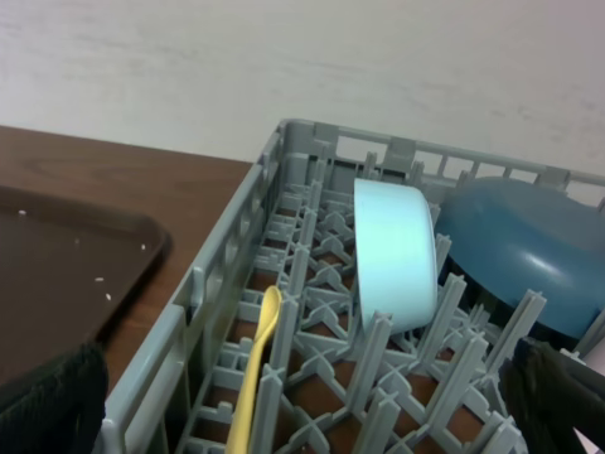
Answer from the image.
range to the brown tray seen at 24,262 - 35.5 centimeters.
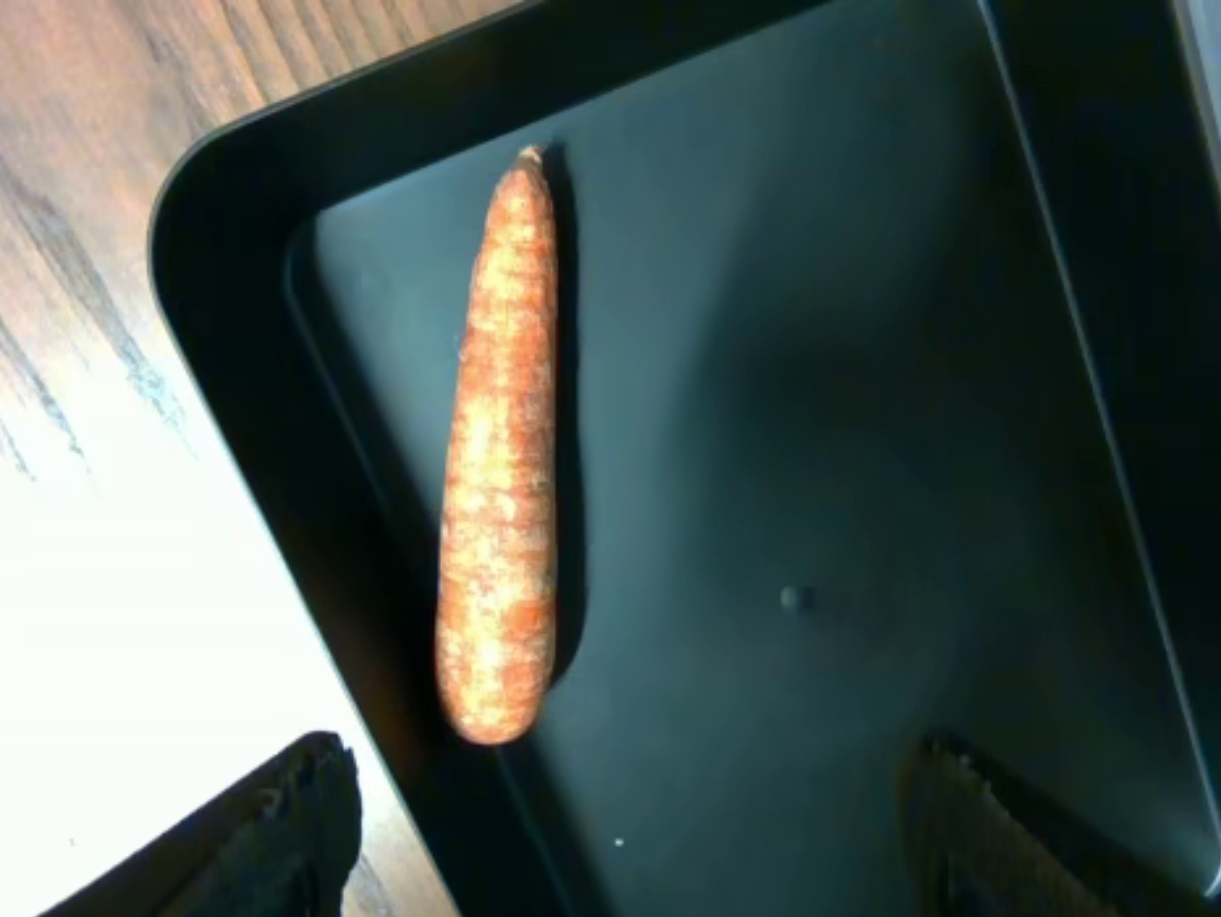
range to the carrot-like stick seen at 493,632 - 18.2 centimeters.
